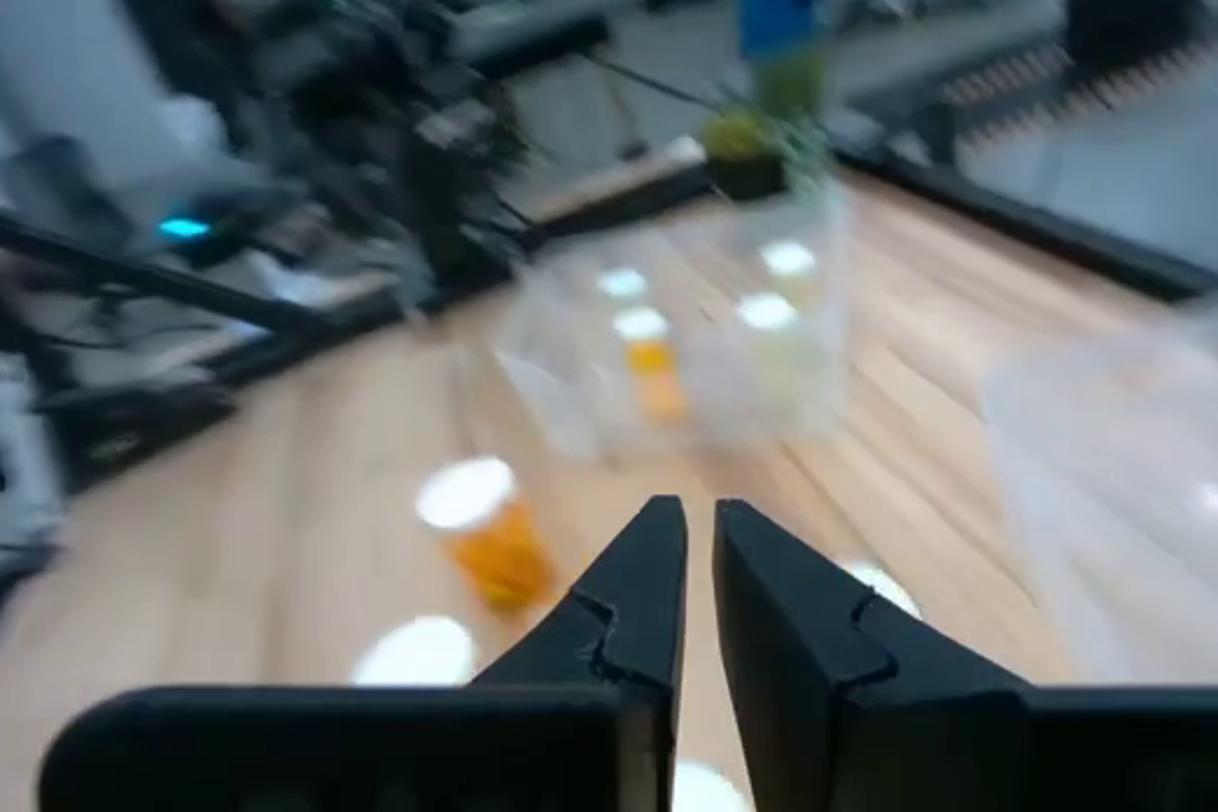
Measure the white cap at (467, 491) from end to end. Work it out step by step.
True size: about 4.3 cm
Endpoints: (432, 527), (500, 459)
Apparent size = sqrt((500 - 432)^2 + (527 - 459)^2) = 96 px
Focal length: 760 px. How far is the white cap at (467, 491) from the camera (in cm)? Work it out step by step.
Depth = focal length * true size / apparent size = 760 * 4.3 / 96 = 34.0 cm
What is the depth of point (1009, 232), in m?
0.512
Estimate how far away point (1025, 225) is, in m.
0.496
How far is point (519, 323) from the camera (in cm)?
46.0
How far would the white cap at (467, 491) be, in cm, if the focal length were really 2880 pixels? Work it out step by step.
Depth = focal length * true size / apparent size = 2880 * 4.3 / 96 = 129.0 cm
